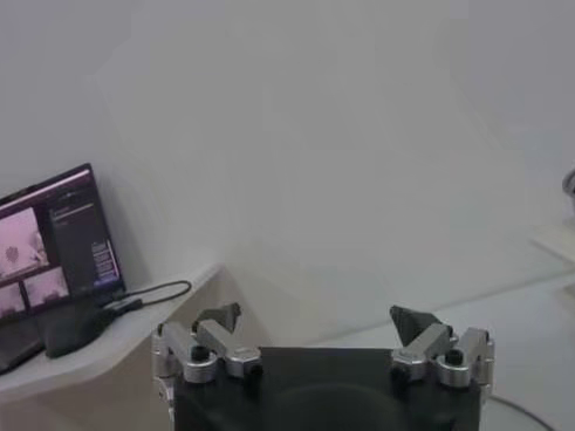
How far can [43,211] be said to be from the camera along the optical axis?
2.497 ft

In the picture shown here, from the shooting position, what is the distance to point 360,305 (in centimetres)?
69.1

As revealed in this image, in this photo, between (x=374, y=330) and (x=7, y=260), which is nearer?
(x=374, y=330)

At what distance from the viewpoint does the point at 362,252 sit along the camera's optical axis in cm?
67.6

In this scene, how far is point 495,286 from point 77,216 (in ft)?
2.53

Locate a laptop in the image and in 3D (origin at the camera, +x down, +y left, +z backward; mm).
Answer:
(36, 253), at (75, 494, -773)

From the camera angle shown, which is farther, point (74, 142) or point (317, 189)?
point (74, 142)

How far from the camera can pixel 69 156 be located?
29.78 inches

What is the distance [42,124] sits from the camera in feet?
2.49

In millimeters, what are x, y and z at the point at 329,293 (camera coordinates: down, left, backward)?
(141, -78, -699)

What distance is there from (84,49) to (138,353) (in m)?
0.59

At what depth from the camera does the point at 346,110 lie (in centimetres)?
64.6

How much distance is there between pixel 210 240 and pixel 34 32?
50.9 cm

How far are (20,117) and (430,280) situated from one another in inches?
32.80

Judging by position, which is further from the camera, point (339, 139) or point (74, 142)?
point (74, 142)

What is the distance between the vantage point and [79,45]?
719 millimetres

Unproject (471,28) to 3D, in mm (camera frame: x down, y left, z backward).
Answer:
(-292, -288, -589)

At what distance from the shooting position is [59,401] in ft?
2.81
